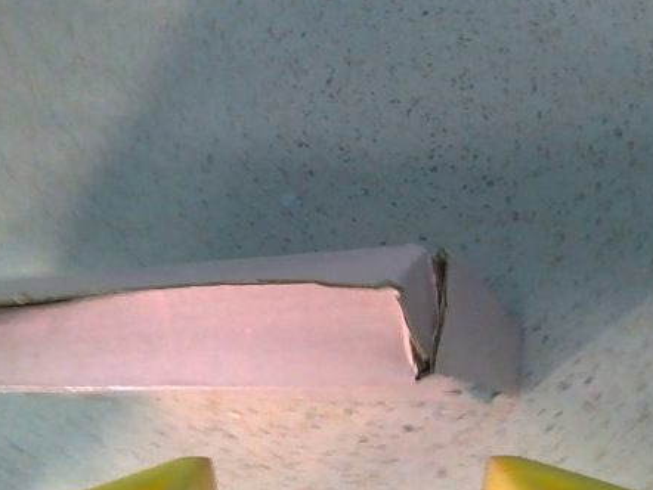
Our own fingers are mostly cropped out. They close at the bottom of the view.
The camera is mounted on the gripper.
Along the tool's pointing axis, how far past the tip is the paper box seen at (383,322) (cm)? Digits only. 4.5
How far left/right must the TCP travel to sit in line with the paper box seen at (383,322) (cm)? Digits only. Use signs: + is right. +0.8
